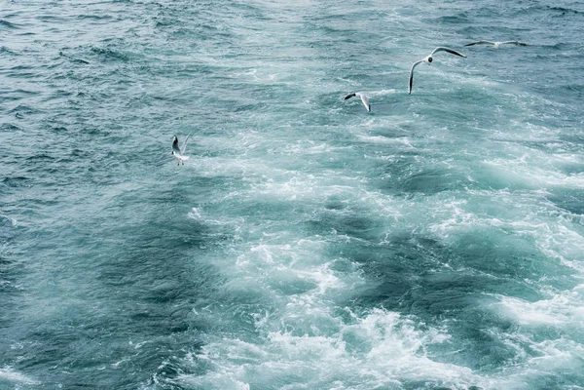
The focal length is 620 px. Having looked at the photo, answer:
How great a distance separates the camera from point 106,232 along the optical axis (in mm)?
69625

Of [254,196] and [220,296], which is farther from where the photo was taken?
[254,196]

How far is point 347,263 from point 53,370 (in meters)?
29.8

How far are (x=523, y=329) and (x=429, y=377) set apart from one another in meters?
11.2

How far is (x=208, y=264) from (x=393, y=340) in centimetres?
2103

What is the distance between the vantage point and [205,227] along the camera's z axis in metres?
70.4

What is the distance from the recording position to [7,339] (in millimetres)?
55969

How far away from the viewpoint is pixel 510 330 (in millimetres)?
56312

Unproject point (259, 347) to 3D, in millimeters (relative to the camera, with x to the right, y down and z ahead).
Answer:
(-2878, 13445, 54469)

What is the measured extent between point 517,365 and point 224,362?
2515cm

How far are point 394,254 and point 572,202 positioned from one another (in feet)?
81.4

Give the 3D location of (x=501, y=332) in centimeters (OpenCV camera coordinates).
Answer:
(1906, 1251, 5606)

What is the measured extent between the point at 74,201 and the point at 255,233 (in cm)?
2336

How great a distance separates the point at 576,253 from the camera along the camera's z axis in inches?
2589

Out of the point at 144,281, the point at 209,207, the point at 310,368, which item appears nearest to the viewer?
the point at 310,368

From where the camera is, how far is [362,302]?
195 feet

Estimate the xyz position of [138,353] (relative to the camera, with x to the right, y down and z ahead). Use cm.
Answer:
(-1354, 1397, 5450)

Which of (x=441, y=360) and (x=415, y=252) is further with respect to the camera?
(x=415, y=252)

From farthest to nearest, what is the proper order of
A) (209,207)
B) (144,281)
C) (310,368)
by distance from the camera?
(209,207)
(144,281)
(310,368)

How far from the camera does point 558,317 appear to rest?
5759cm

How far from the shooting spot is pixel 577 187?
7681 cm

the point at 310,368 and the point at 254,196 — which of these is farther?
the point at 254,196

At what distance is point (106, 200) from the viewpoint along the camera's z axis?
247ft
